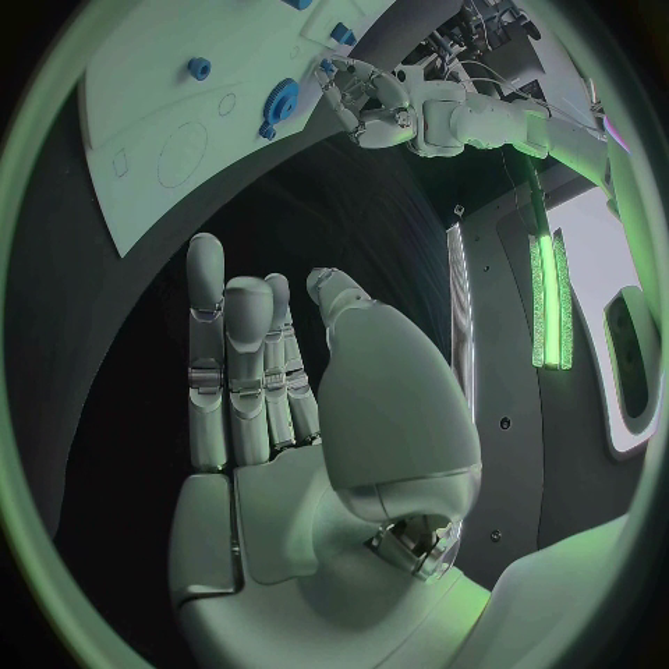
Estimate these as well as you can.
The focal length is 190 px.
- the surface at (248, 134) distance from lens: 0.189 m
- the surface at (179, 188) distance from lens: 0.149 m
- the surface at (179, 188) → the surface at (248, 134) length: 0.115 m
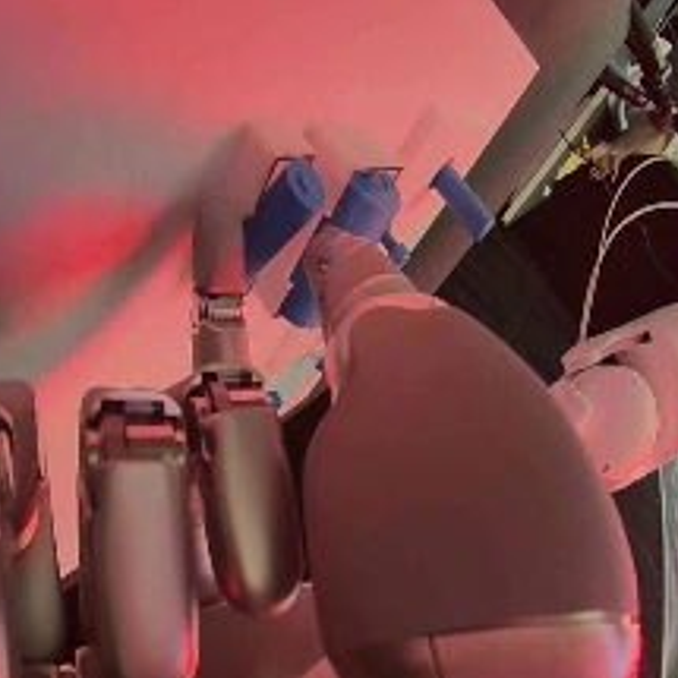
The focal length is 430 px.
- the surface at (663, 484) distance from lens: 2.436 m
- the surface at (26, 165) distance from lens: 0.067 m
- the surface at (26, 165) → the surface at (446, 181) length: 0.223 m
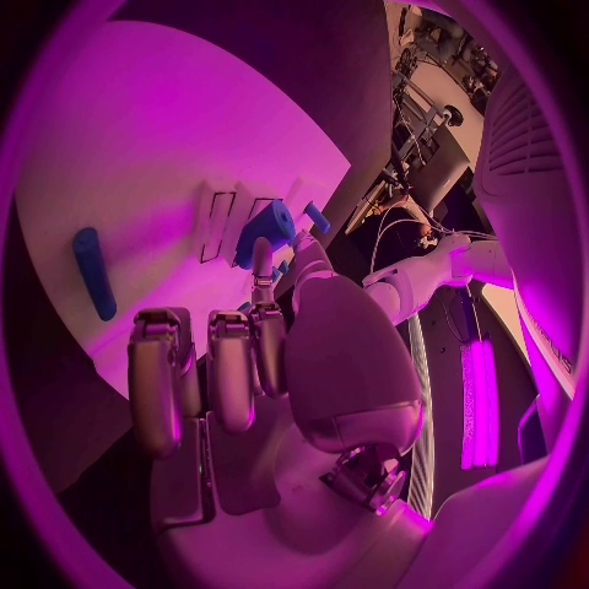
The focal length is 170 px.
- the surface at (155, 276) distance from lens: 0.103 m
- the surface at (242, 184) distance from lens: 0.113 m
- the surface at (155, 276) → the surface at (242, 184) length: 0.089 m
